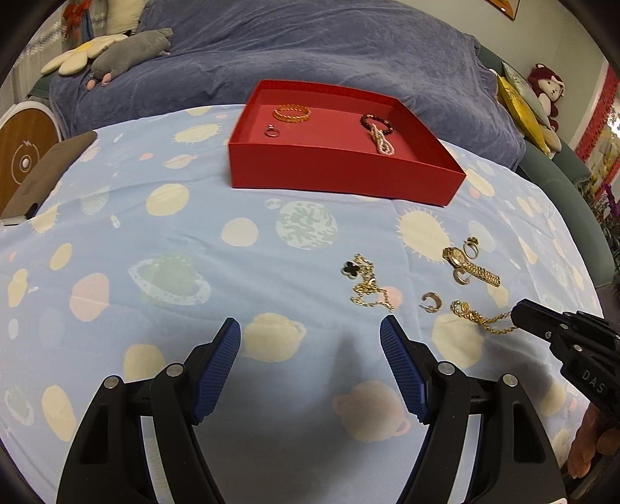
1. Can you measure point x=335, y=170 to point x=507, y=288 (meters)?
0.224
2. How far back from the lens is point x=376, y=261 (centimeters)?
18.9
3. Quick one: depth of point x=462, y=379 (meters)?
0.064
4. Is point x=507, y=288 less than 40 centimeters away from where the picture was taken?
yes
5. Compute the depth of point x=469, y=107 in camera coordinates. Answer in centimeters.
71.8
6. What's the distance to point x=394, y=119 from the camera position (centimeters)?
35.2
